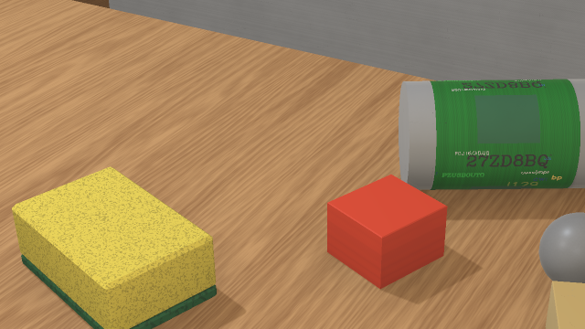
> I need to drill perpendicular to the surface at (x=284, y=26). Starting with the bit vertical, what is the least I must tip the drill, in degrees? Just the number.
90
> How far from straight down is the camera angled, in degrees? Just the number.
60
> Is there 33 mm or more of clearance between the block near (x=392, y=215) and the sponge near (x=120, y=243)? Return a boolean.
true
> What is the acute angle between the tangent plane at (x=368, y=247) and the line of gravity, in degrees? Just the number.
0
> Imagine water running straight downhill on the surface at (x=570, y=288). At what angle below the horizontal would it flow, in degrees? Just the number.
0
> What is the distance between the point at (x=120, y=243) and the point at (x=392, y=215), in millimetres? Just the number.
138
